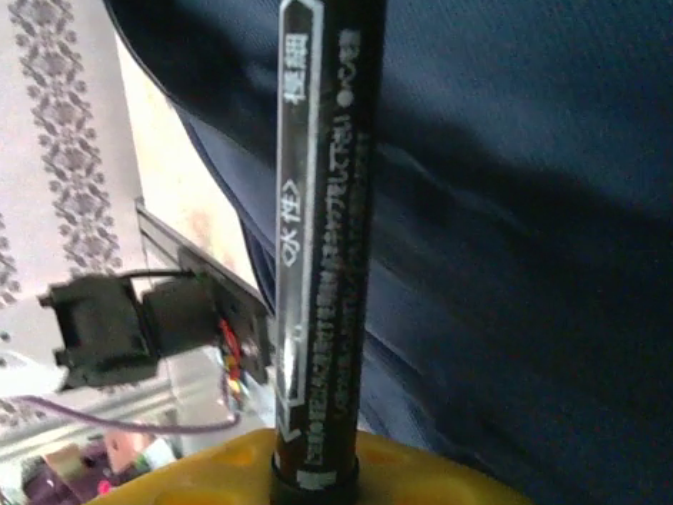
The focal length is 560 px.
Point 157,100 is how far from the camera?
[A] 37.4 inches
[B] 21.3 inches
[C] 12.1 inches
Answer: [B] 21.3 inches
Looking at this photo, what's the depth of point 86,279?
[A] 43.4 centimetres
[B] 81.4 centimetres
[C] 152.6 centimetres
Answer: [A] 43.4 centimetres
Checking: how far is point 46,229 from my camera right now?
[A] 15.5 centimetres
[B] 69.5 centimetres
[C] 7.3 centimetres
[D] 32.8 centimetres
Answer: [B] 69.5 centimetres
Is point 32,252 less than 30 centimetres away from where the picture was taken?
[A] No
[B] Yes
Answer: [A] No
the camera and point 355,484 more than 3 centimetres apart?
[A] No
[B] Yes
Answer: [B] Yes
